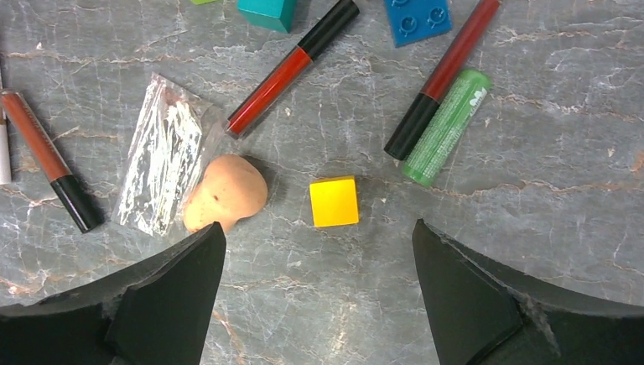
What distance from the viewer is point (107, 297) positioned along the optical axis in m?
0.074

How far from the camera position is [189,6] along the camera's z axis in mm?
223

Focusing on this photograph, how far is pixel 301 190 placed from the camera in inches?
8.98

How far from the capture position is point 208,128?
220mm

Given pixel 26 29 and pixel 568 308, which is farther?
pixel 26 29

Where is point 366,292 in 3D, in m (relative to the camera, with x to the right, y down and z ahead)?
(0.029, 0.070, 0.231)

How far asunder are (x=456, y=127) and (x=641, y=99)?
0.109m

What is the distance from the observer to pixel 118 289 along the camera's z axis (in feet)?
0.264

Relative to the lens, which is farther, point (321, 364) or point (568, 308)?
point (321, 364)

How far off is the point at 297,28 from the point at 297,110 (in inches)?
1.91

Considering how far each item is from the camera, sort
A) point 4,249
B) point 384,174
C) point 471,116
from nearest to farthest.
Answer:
point 471,116, point 384,174, point 4,249

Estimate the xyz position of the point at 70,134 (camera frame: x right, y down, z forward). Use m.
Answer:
(-0.166, -0.032, 0.239)

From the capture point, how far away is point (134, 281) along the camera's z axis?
0.281 feet

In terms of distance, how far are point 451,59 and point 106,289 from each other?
0.194m

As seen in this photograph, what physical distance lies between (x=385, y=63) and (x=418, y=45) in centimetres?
2.2

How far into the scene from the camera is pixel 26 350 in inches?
2.00

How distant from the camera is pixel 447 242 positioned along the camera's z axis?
11.5 cm

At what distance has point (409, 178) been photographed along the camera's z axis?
0.221 meters

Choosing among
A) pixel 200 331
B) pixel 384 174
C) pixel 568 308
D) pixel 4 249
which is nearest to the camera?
pixel 568 308

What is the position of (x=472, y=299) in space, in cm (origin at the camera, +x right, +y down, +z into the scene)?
(3.8, 3.0, 9.1)

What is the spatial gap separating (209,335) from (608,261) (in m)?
0.257

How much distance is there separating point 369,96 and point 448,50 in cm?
5.0
